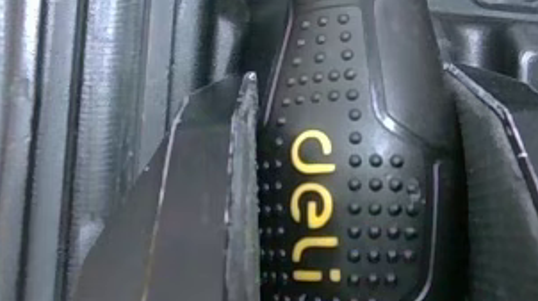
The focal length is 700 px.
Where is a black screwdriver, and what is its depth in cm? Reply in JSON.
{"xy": [360, 157], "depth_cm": 7.7}
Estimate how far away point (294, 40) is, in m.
0.084
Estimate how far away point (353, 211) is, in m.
0.076
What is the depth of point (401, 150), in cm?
7.7
